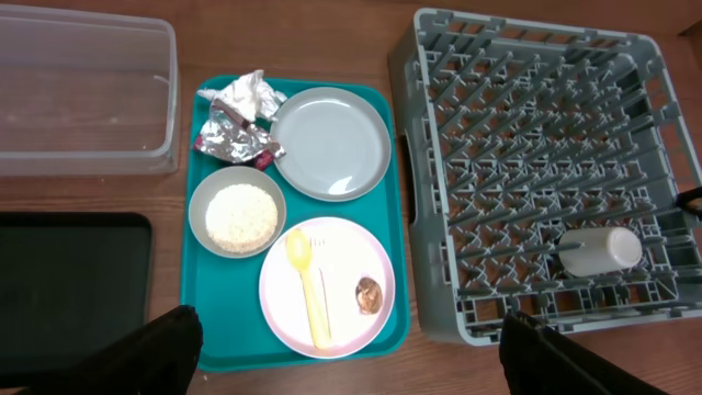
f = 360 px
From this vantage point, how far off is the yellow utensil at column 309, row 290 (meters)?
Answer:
0.488 m
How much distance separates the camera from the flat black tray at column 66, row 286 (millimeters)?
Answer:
429 mm
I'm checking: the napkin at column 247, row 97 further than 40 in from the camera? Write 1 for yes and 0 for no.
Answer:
0
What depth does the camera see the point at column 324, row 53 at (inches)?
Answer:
23.9 in
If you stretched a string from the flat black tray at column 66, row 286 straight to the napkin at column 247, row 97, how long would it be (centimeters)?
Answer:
33.1 cm
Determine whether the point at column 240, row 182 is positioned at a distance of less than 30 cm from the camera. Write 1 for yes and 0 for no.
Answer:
0
